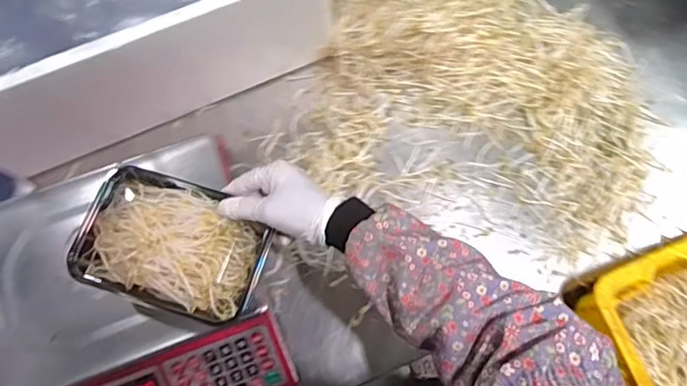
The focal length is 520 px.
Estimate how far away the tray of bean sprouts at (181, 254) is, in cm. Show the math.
Endpoints: (86, 216), (261, 274)
Physical size ≈ 18.7 cm
Size in pixels = √((261 - 86)² + (274 - 216)²) = 184 px
Depth = focal length · physical size / size in pixels = 520 · 18.7 / 184 = 52.8 cm
